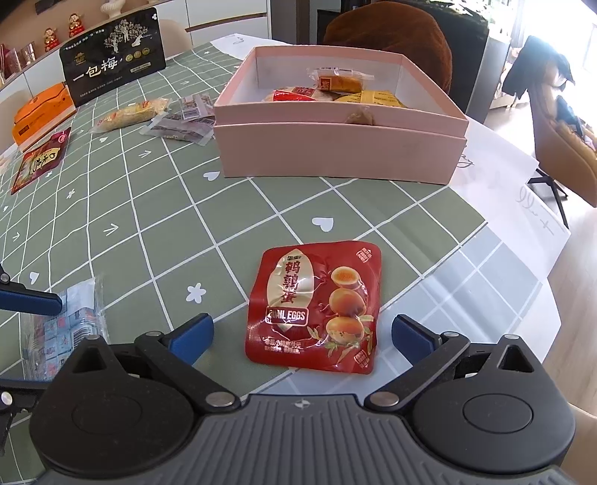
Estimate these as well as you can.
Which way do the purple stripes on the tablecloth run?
No purple stripes; it's green with white lines.
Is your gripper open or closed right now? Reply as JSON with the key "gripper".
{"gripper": "open"}
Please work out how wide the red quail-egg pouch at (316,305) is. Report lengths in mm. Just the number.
73
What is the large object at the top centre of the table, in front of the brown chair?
It is an open pink box with some wrapped snacks inside.
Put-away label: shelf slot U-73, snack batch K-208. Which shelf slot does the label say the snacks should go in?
The label says they should go in shelf slot U-73.
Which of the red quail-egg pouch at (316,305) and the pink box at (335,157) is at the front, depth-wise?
red quail-egg pouch
